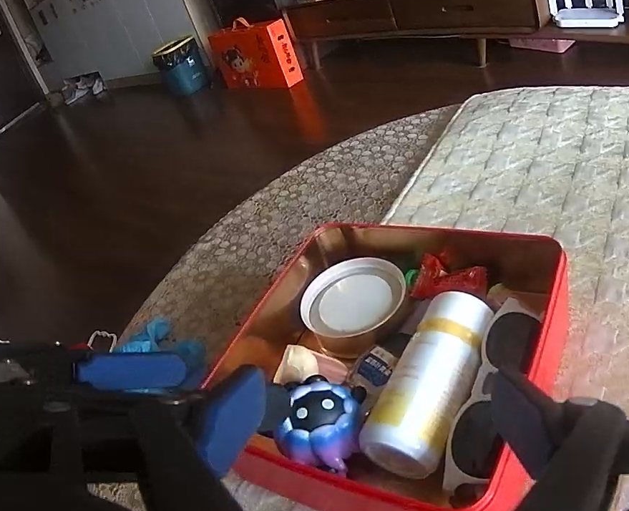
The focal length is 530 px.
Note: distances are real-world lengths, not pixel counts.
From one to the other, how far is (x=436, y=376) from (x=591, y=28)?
1.641 meters

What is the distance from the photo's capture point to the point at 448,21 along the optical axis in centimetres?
173.0

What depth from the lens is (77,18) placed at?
3.506 m

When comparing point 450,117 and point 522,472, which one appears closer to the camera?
point 522,472

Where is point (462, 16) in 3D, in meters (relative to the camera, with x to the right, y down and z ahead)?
(0.497, -0.837, 1.674)

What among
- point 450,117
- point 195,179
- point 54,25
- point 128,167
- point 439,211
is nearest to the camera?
point 439,211

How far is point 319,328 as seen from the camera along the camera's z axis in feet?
1.174

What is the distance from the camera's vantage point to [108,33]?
10.963 ft

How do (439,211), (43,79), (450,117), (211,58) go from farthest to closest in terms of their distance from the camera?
(43,79) → (211,58) → (450,117) → (439,211)

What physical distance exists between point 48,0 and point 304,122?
317.7 centimetres

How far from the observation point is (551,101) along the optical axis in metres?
0.512

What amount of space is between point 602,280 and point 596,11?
157.1 cm

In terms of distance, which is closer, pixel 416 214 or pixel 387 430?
pixel 387 430

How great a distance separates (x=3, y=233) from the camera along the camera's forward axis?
8.050 ft

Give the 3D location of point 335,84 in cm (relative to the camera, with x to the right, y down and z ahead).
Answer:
(7.6, -71.4, 215.0)

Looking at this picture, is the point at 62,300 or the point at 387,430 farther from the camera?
the point at 62,300

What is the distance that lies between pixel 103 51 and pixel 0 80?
1643 mm

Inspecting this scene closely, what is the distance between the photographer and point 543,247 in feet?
0.995

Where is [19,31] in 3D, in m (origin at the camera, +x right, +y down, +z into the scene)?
(-2.904, -2.102, 4.245)

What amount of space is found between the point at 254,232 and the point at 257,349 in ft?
0.717

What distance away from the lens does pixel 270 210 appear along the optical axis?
1.880 feet

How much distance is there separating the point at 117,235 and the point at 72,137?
5.800 feet

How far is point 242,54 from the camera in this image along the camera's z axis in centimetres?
234.9
